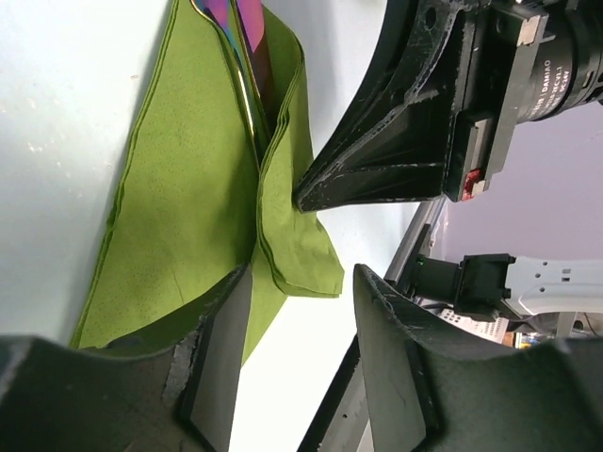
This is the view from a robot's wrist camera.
closest to lens, the spot at (442, 201) or the spot at (147, 293)	the spot at (147, 293)
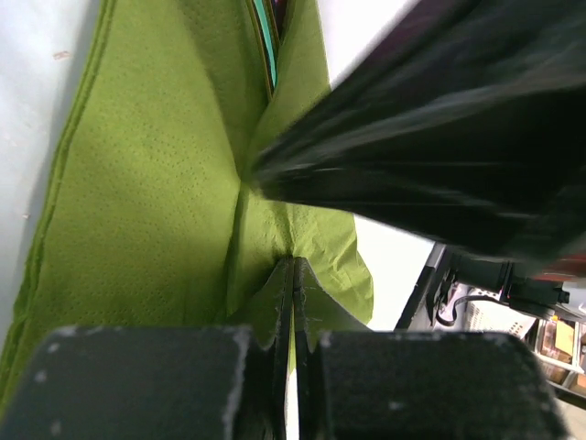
closest to lens, the spot at (409, 320) or the spot at (361, 23)	the spot at (361, 23)
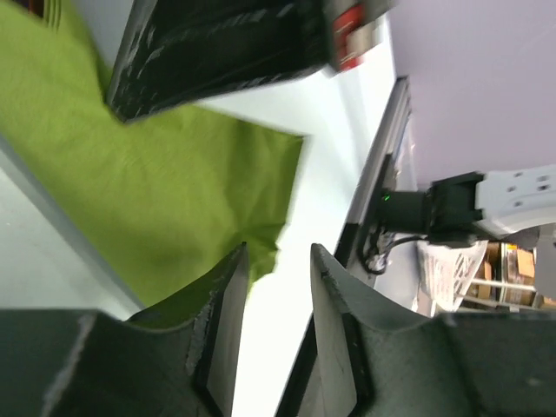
closest to lens, the spot at (340, 270) or the spot at (411, 171)	the spot at (340, 270)
